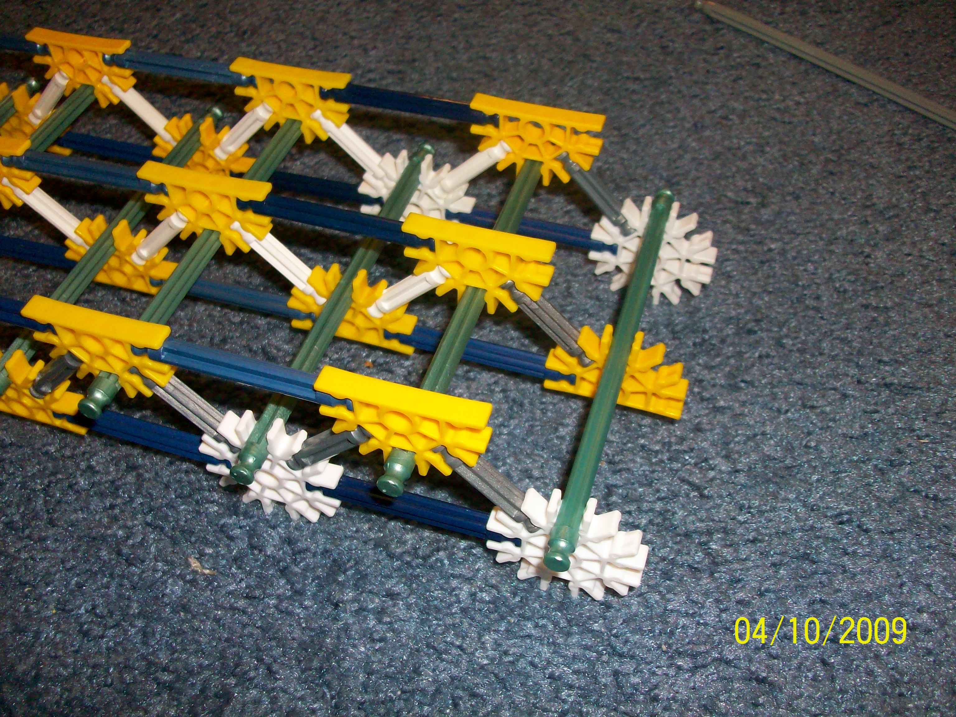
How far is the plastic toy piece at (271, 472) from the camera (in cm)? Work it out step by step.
Endpoints: (201, 436), (336, 511)
Physical size ≈ 3.9 cm
Apparent size = √((336 - 201)² + (511 - 436)²) = 154 px
Focal length ≈ 940 px
Distance from the camera = focal length · physical size / apparent size = 940 · 3.9 / 154 = 23.8 cm
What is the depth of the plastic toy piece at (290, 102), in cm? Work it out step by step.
Endpoints: (234, 90), (349, 108)
Physical size ≈ 3.5 cm
Apparent size = √((349 - 234)² + (108 - 90)²) = 116 px
Distance from the camera = focal length · physical size / apparent size = 940 · 3.5 / 116 = 28.4 cm
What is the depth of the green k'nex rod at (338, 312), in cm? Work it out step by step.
Endpoints: (426, 145), (237, 483)
Physical size ≈ 10.5 cm
Apparent size = √((426 - 237)² + (483 - 145)²) = 387 px
Distance from the camera = focal length · physical size / apparent size = 940 · 10.5 / 387 = 25.5 cm
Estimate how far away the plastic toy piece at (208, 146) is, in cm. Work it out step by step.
Endpoints: (164, 128), (254, 160)
Physical size ≈ 3.2 cm
Apparent size = √((254 - 164)² + (160 - 128)²) = 96 px
Distance from the camera = focal length · physical size / apparent size = 940 · 3.2 / 96 = 31.3 cm
